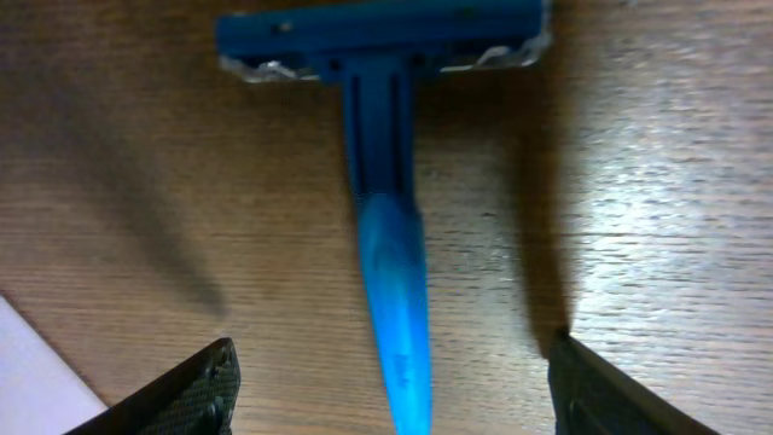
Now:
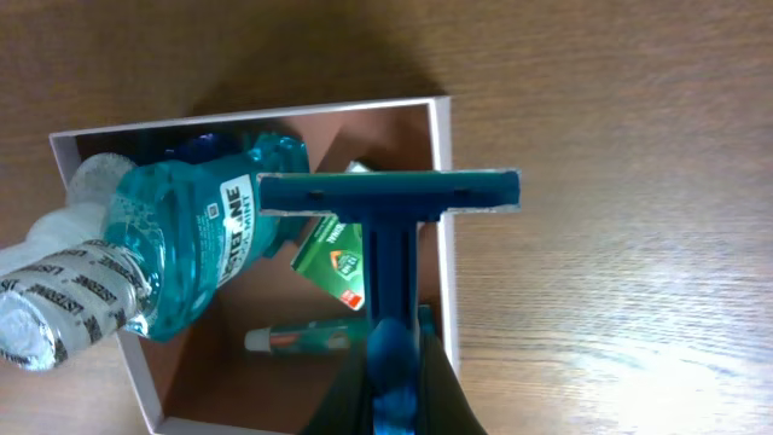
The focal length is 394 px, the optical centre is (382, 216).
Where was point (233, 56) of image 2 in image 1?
out of view
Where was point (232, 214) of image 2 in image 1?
out of view
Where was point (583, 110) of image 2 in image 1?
out of view
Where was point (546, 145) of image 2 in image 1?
out of view
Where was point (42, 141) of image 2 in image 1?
out of view
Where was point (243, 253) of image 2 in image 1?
out of view
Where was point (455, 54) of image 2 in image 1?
out of view
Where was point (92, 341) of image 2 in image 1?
out of view
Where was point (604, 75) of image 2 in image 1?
out of view
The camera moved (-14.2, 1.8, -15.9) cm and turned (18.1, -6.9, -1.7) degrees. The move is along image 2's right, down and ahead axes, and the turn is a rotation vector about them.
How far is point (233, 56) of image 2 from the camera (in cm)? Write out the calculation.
Same point in image 1: out of view, so can't triangulate
Estimated depth ≈ 25.6 cm
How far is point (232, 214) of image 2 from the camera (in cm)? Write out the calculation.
Same point in image 1: out of view, so can't triangulate
Estimated depth ≈ 18.3 cm
